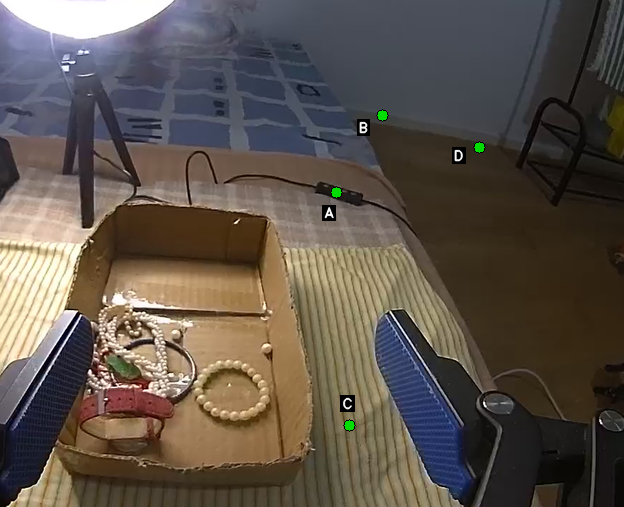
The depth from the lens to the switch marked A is 61.6 centimetres.
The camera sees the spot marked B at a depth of 185.5 centimetres.
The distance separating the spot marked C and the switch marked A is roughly 35.9 centimetres.
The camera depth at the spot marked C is 33.7 centimetres.
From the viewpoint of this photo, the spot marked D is 194.7 centimetres away.
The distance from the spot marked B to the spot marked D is 51.7 centimetres.
